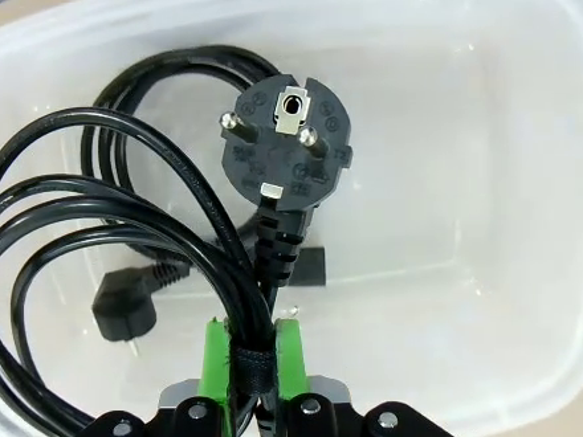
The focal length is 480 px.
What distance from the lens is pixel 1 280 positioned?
0.847ft

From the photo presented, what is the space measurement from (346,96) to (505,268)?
14.6 centimetres

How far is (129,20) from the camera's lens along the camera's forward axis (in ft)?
0.570

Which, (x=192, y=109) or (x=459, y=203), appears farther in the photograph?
(x=459, y=203)

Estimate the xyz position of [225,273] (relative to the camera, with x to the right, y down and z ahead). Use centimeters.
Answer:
(-1.9, 1.6, 14.1)

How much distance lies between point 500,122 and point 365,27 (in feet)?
0.319

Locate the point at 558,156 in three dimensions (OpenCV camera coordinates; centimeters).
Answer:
(13.3, -3.1, 21.2)

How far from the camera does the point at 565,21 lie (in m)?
0.166

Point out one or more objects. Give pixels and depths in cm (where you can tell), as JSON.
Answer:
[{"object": "angled black plug", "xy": [126, 306], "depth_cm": 26.3}, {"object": "power cord", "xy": [231, 261]}, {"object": "round two-pin plug", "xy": [285, 147], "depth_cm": 12.2}]

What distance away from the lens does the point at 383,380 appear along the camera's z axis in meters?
0.247

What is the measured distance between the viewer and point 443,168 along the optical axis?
0.931ft

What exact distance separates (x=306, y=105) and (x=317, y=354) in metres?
0.190

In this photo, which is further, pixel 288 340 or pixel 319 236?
pixel 319 236

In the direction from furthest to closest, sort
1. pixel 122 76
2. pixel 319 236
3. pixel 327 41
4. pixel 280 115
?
pixel 319 236 > pixel 327 41 > pixel 122 76 > pixel 280 115

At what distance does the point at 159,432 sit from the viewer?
0.321 ft

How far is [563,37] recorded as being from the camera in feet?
0.576

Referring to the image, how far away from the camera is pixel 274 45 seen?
0.825ft

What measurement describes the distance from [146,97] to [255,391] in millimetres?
186
